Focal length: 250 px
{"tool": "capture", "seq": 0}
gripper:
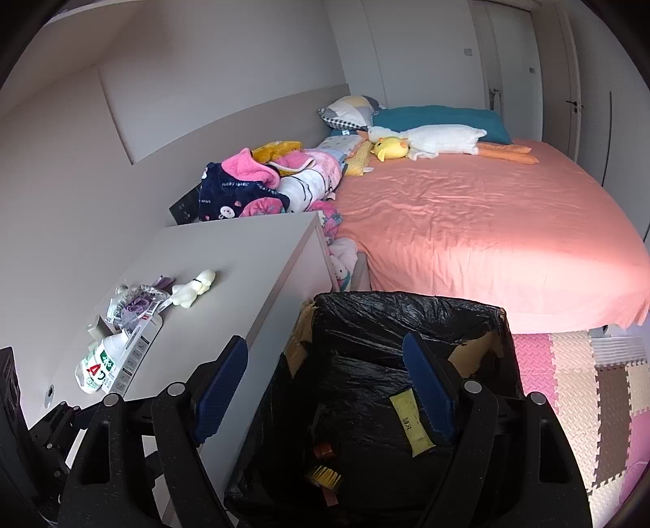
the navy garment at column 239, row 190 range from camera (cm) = 62
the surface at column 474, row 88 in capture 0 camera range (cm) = 175
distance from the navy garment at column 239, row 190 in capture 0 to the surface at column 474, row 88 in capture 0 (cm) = 279
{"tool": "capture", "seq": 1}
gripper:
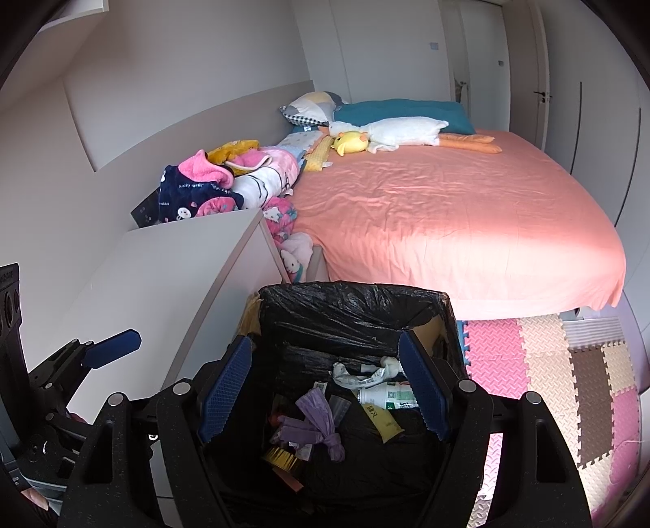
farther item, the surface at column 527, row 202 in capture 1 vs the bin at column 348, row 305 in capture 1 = surface at column 527, row 202 in capture 1
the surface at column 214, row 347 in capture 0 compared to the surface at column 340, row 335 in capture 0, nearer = surface at column 214, row 347 in capture 0
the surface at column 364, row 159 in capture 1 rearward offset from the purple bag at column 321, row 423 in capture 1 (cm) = 83
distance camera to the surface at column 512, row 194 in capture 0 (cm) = 81
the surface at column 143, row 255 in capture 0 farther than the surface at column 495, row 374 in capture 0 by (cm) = 23
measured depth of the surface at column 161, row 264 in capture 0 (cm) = 45
